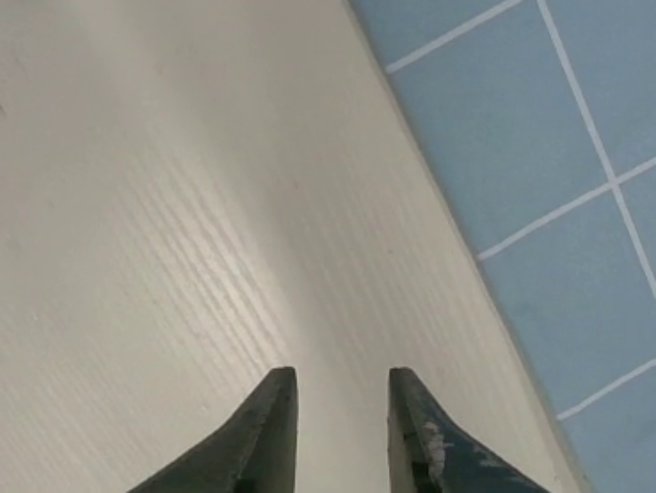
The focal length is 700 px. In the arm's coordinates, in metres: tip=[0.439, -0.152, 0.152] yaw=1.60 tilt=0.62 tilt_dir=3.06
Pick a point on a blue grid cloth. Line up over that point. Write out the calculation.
Blue grid cloth: at (646, 59)
Where the gripper would land: (316, 249)
Gap right in the picture ≈ 0.128 m
Gap up in the picture ≈ 0.072 m
Picture right, in the arm's axes = (cos(yaw), sin(yaw)) = (cos(1.60), sin(1.60)) = (-0.029, 1.000)
Picture up, in the arm's axes = (-sin(yaw), cos(yaw)) = (-1.000, -0.029)
Move = gap right · picture right + gap up · picture up = 0.128 · (-0.029, 1.000) + 0.072 · (-1.000, -0.029) = (-0.076, 0.126) m
Goal = tip + move = (0.439, -0.152) + (-0.076, 0.126) = (0.363, -0.026) m
Length of the move = √((-0.076)² + 0.126²) = 0.147 m
Lined up to begin with (within 0.02 m)? 0.147 ≥ 0.02, so no
